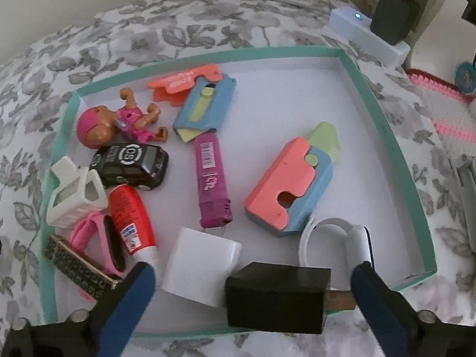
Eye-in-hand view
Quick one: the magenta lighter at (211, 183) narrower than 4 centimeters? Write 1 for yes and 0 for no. 1
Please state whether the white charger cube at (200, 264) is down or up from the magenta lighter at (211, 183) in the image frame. down
